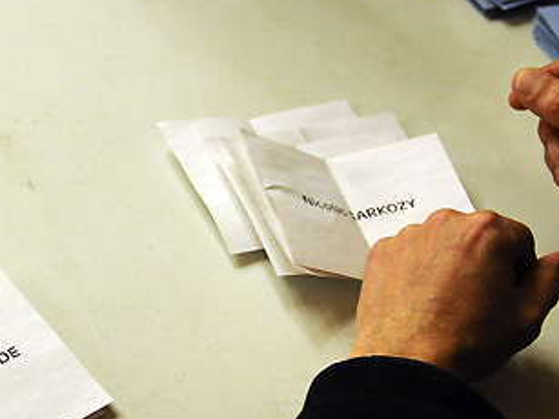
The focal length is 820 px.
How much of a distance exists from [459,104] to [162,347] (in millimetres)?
502

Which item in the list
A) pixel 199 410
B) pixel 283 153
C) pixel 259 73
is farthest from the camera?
pixel 259 73

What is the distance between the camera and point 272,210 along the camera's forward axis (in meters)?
0.76

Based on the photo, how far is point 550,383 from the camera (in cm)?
75

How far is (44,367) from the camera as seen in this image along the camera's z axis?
2.10 ft

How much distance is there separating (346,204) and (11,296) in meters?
0.33

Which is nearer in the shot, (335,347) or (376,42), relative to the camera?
(335,347)

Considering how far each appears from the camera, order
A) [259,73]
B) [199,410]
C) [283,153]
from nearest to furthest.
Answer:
[199,410] → [283,153] → [259,73]

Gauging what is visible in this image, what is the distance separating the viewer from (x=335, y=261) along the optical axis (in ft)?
2.46

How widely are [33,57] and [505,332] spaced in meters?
0.57

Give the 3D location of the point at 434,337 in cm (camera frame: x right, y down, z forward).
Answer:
(12, 10, 66)

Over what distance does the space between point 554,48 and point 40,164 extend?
2.25ft

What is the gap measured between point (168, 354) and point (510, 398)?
0.30 meters

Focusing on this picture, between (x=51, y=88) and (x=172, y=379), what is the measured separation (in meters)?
0.37

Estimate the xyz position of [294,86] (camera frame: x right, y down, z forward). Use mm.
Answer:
(16, -143, 957)

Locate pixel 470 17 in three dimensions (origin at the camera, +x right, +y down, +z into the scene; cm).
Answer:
(26, -26, 113)

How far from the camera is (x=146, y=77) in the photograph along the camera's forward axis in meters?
0.91

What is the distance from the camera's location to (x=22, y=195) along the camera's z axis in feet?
2.50

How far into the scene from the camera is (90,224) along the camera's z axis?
759 mm

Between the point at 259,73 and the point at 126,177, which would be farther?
the point at 259,73

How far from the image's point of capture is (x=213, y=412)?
2.16ft

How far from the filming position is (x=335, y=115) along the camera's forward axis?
0.93 m
